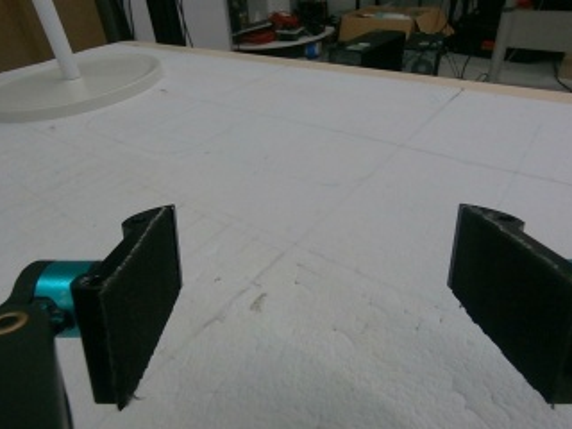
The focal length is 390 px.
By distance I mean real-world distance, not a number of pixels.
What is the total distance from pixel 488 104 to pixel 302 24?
83.16 inches

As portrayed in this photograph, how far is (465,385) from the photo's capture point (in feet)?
0.421

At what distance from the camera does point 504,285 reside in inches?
3.29

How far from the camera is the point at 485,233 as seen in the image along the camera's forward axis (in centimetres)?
9.1

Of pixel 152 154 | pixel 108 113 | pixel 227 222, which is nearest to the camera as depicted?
pixel 227 222

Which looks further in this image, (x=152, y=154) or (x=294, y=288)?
(x=152, y=154)

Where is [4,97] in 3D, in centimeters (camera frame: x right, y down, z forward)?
(-31.4, -13.0, 42.0)

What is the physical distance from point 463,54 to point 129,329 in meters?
2.968

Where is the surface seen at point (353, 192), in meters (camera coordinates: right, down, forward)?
(0.039, -0.013, 0.228)

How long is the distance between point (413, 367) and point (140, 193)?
0.188 metres

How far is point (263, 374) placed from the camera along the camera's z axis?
0.136 meters

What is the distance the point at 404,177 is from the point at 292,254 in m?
0.093

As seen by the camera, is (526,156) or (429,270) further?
(526,156)

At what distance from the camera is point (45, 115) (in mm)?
377

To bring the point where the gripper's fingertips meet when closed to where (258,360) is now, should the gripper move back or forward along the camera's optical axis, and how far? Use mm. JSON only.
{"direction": "forward", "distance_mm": 29}

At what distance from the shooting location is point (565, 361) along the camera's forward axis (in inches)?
2.66

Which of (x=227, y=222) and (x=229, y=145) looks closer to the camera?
(x=227, y=222)

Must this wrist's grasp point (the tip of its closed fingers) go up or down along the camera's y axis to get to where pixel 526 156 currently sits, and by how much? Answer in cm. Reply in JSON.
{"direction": "up", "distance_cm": 4.2}

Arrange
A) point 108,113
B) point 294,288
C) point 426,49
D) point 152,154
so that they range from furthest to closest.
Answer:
point 426,49 → point 108,113 → point 152,154 → point 294,288

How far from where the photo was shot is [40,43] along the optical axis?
1.073 metres

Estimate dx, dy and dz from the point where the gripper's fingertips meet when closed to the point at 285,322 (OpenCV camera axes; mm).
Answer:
(-6, 37, 42)

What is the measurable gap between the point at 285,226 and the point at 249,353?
3.07 inches

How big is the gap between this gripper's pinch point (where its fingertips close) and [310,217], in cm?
9.8

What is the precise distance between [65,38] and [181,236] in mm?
373

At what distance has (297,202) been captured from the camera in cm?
22.3

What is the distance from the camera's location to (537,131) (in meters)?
0.271

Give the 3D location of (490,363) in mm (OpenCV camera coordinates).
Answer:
(70, 51, 134)
